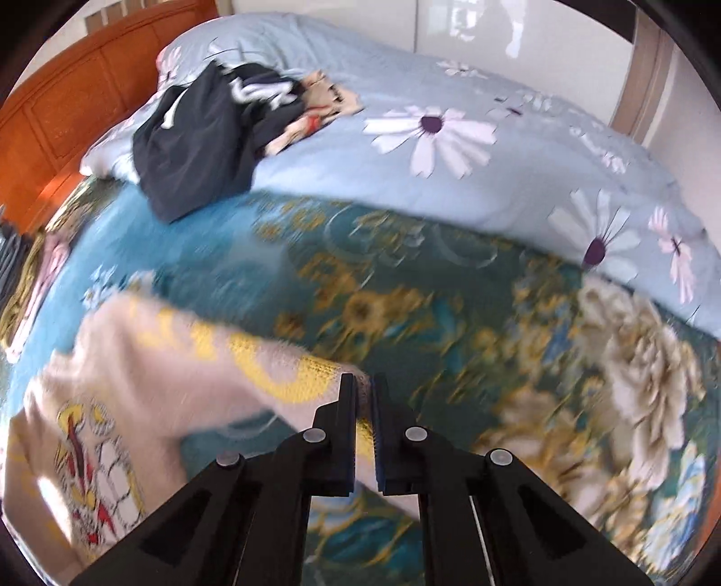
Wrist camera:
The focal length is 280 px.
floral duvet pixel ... column 451, row 171
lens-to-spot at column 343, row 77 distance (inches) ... 19.1
